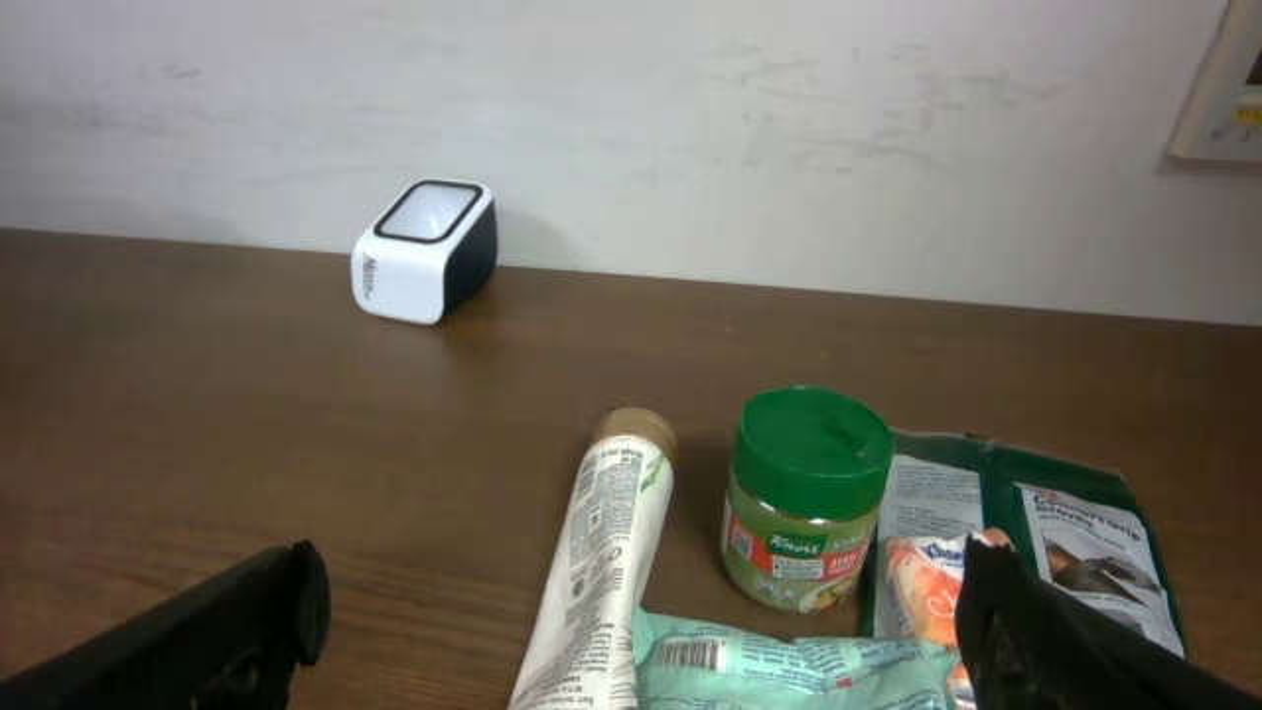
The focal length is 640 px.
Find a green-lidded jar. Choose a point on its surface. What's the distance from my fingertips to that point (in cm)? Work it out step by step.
Where the fingertips would meet: at (623, 587), depth ~ 9.5 cm
Green-lidded jar: at (813, 454), depth ~ 26.0 cm
Forward = object depth - fingertip depth = 26.0 - 9.5 = 16.5 cm
Right of the fingertips ~ 7.7 cm
Down from the fingertips ~ 0.7 cm
Distance = sqrt(forward**2 + right**2 + down**2) = sqrt(16.5**2 + 7.7**2 + 0.7**2) = 18.2 cm
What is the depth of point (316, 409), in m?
0.42
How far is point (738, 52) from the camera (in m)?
0.53
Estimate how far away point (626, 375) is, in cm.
46.8
